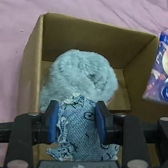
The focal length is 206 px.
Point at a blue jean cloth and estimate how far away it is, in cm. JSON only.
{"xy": [80, 127], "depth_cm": 13.5}
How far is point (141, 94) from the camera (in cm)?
27.2
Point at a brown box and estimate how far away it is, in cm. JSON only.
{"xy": [36, 49], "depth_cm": 19.6}
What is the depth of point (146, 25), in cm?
42.2
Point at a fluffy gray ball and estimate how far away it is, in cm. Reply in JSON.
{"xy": [80, 74], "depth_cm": 22.0}
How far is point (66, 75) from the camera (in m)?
0.214
